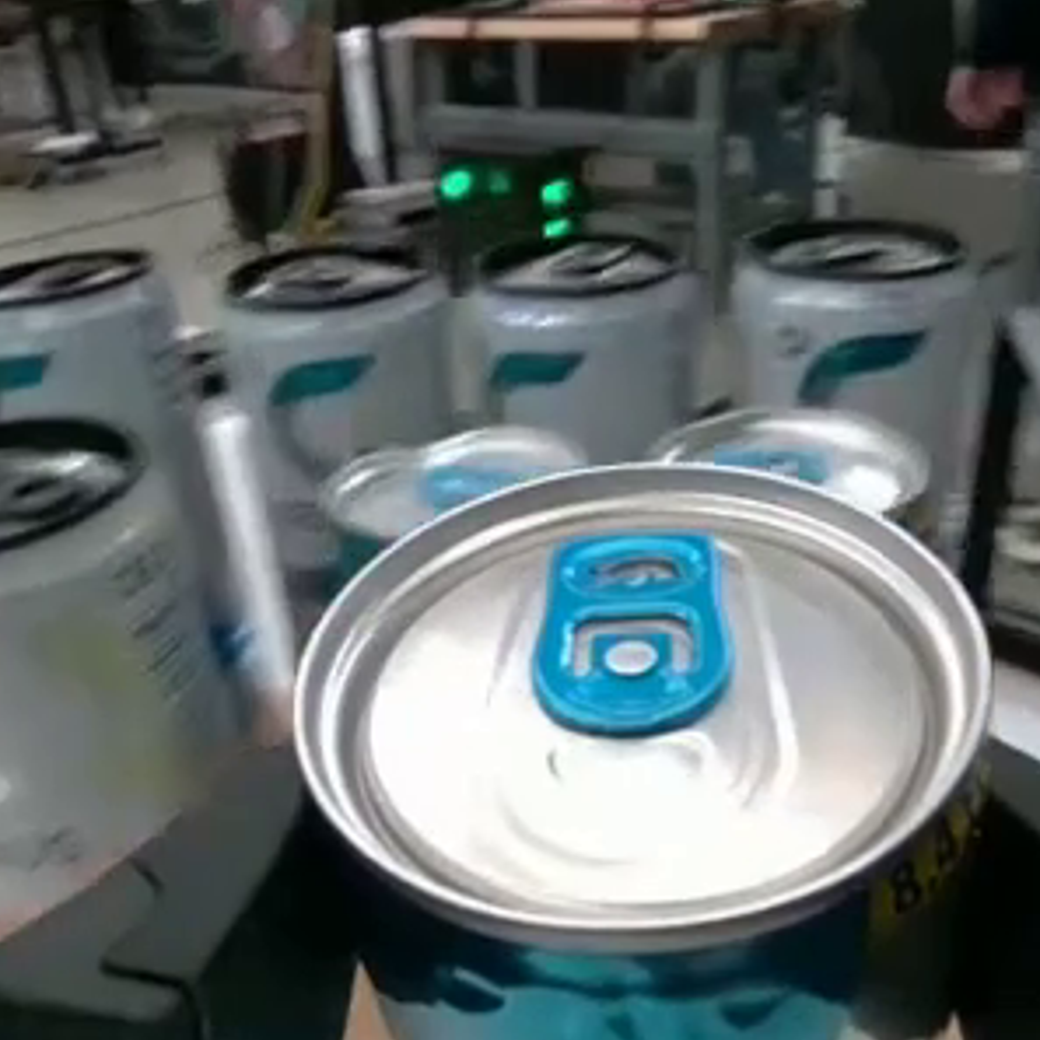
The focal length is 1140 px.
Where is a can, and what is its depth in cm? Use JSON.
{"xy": [642, 681], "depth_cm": 8.6}
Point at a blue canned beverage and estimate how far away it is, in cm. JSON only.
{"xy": [400, 484], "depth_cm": 23.8}
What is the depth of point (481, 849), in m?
0.079
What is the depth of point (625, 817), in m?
0.080
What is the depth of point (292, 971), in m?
0.072
